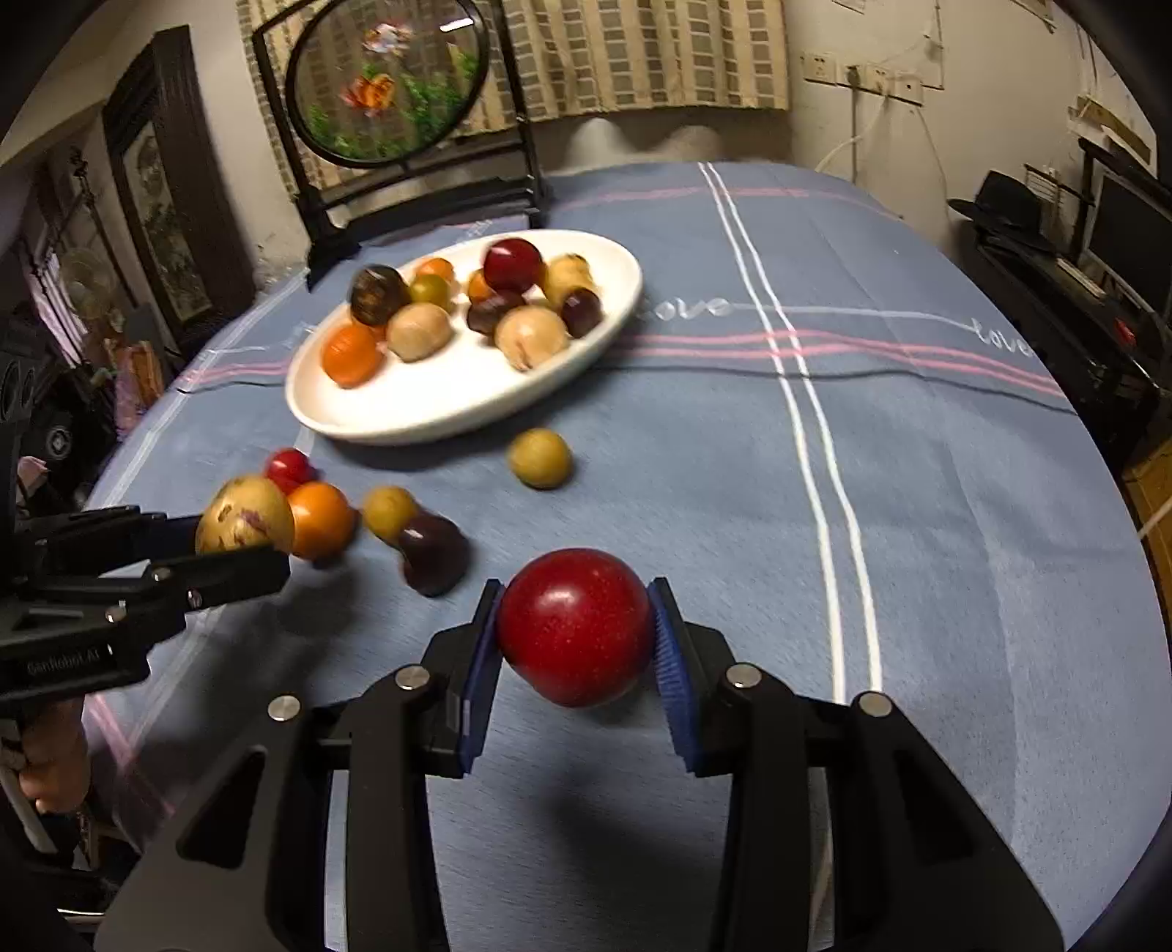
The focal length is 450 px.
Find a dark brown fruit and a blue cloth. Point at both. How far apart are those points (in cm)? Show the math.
Dark brown fruit: pixel (437, 553), depth ≈ 16.4 cm
Blue cloth: pixel (929, 526), depth ≈ 14.5 cm
Difference across the image ≈ 20.0 cm
Depth difference = 16.4 - 14.5 = 1.9 cm
Straight-line distance = √(difference across the image² + depth difference²) = √(20.0² + 1.9²) = 20.1 cm
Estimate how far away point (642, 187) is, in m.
0.482
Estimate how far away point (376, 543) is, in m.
0.197
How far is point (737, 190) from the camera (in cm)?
42.6
